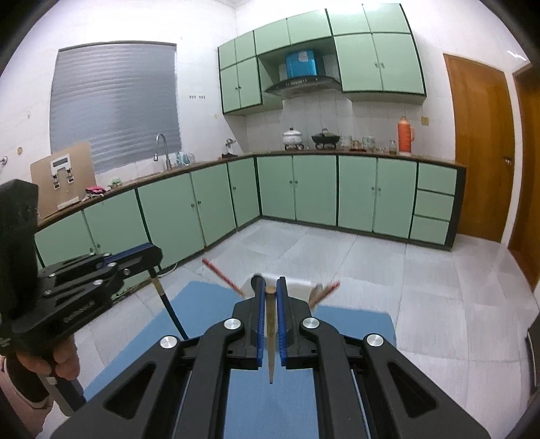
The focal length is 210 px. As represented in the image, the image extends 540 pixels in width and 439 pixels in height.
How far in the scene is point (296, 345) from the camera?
2.70 inches

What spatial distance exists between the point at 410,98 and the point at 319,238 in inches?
64.92

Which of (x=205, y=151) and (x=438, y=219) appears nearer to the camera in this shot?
(x=438, y=219)

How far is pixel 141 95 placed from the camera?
4.663ft

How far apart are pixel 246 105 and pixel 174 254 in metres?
1.809

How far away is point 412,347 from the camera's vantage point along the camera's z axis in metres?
0.722

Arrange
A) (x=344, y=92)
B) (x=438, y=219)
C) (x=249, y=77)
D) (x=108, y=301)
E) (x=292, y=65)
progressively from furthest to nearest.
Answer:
(x=249, y=77)
(x=292, y=65)
(x=344, y=92)
(x=438, y=219)
(x=108, y=301)

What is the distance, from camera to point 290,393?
0.926 feet

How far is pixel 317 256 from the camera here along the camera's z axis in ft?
5.350

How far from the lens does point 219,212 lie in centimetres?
191.6

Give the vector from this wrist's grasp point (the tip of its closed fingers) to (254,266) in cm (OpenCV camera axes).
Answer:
(-12.6, 24.8, 144.8)

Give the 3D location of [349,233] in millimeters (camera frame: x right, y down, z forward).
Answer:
(777, 38, 1929)

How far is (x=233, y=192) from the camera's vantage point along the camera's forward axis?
2037 millimetres

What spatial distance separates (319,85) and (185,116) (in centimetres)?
147.8

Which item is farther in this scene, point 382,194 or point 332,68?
point 332,68

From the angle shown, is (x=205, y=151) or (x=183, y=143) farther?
(x=205, y=151)

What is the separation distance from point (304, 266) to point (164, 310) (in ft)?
3.811

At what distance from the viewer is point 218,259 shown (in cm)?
171.8

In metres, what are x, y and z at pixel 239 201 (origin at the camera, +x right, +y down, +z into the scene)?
(-0.327, -0.293, 2.130)

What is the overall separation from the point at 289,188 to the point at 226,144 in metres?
1.002

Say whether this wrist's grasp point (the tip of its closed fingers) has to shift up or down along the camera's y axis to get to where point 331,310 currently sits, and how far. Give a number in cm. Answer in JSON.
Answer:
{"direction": "down", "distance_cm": 16.0}

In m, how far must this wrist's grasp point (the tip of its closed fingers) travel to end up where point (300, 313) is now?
0.041

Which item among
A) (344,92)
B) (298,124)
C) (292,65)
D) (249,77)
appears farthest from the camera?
(298,124)

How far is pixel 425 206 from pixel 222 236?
1913 mm

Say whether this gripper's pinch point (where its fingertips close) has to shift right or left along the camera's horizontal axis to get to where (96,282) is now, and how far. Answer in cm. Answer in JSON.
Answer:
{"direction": "left", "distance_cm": 11.4}

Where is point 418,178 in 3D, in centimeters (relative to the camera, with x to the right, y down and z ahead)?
(122.0, -42.2, 135.3)

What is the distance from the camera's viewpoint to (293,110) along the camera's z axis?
2260mm
